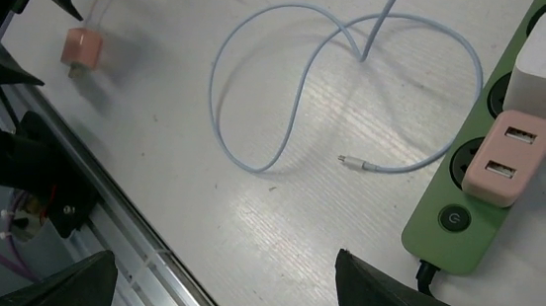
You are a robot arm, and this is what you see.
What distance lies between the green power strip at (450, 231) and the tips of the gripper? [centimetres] about 15.9 centimetres
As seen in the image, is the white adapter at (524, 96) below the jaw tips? no
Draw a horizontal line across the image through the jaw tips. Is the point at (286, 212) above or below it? above
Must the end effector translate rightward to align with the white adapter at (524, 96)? yes
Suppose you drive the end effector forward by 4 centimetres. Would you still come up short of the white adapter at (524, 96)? yes
